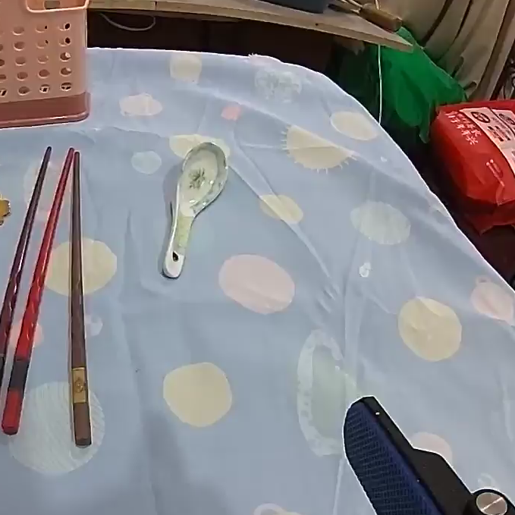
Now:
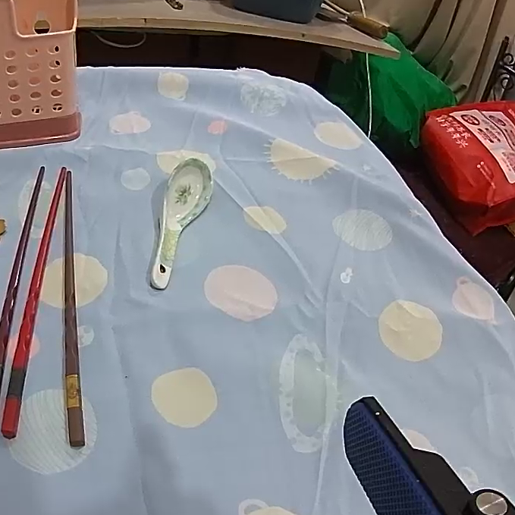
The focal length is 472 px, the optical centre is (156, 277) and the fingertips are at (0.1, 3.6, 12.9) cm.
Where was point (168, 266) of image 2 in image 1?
[181, 254]
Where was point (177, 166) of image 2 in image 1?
[191, 150]
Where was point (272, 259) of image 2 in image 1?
[289, 249]
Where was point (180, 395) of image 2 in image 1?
[193, 392]
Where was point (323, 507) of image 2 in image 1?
out of view
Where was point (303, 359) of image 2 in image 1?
[321, 356]
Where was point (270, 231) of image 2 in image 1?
[287, 221]
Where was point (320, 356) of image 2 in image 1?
[339, 354]
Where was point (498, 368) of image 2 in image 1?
out of view
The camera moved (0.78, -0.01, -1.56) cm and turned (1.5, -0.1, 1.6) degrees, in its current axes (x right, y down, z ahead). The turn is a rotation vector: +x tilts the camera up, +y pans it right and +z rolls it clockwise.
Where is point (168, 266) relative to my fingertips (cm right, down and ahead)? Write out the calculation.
Same point in image 1: (181, 254)
Lens distortion: small
Without the rotation = (181, 254) rotated by (-1.5, 0.1, -1.6) degrees = (181, 266)
Parallax in x = 181 - 168 = 13 px
Pixels from centre = 181 - 156 = 25 px
Depth = (focal length × move right - pixels from centre × move ahead) / parallax = (472 × 0.78 - 25 × (-1.56)) / 13 = (368.16 - (-39)) / 13 = 407.16 / 13 = 31.3 cm
Right of the camera = (x - centre x) × depth / focal length = (168 - 156) × 31.3 / 472 = 0.8 cm
Down from the camera = (y - centre y) × depth / focal length = (266 - 277) × 31.3 / 472 = -0.7 cm
Offset = (right, down, depth) - fingertips = (0.8, -0.7, 31.3) - (0.1, 3.6, 12.9) = (0.7, -4.3, 18.4) cm
Would the fingertips close on that exact spot? no
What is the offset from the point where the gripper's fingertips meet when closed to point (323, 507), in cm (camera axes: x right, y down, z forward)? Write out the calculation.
Same point in image 1: out of view, so can't triangulate
Depth ≈ 19.4 cm
Right of the camera ≈ 7.9 cm
Down from the camera ≈ 10.9 cm
Offset = (right, down, depth) - fingertips = (7.9, 10.9, 19.4) - (0.1, 3.6, 12.9) = (7.8, 7.3, 6.5) cm
Would the fingertips close on that exact spot? no
